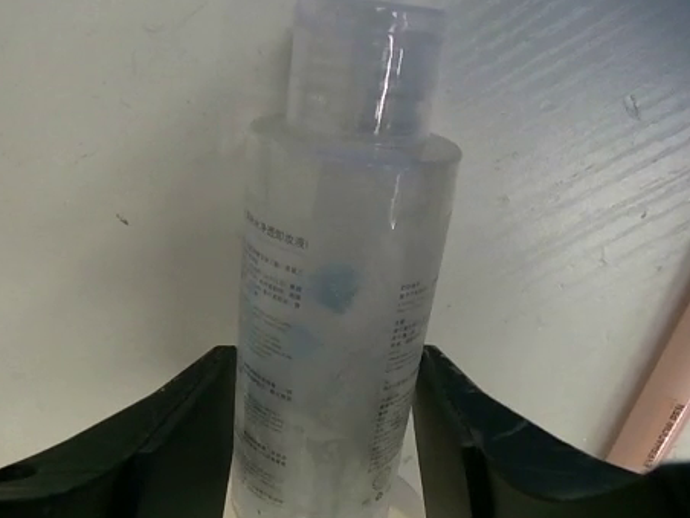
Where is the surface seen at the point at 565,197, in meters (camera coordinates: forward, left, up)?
(0.135, -0.050, 0.014)

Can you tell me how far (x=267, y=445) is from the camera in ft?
0.426

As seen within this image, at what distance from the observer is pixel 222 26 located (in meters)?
0.125

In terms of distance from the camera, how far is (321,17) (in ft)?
0.387

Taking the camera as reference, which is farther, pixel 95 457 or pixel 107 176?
pixel 107 176

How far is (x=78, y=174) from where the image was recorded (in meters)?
0.141

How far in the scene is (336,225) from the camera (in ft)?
0.358

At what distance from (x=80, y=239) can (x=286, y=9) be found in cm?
7.4

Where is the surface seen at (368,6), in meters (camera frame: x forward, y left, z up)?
(0.117, -0.005, 0.048)

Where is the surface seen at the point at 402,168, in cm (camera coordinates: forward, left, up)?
(10.7, -1.0, 1.6)

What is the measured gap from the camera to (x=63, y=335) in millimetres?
160

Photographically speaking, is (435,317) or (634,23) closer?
(634,23)

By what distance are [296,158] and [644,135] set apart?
76 mm

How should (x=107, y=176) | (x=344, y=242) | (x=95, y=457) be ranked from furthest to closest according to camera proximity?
(x=107, y=176)
(x=344, y=242)
(x=95, y=457)

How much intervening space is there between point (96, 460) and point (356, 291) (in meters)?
0.054

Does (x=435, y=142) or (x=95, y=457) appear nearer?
(x=95, y=457)

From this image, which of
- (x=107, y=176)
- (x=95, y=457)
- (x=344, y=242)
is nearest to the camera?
(x=95, y=457)

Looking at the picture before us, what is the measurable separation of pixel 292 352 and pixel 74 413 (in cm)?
9.0

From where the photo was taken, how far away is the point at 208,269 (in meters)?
0.149

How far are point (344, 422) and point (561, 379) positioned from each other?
64mm

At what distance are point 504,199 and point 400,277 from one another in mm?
36

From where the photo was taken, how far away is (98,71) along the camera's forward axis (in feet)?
0.427

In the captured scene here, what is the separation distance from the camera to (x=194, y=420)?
10.3cm
